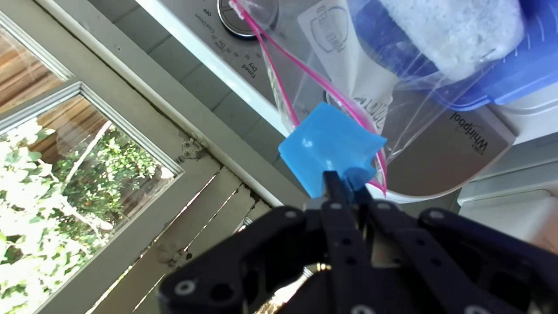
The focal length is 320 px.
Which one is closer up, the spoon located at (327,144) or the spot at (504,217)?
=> The spoon located at (327,144)
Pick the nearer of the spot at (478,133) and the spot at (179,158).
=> The spot at (478,133)
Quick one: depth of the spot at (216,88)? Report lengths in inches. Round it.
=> 26 in
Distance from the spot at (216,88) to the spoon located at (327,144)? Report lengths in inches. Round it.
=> 21 in
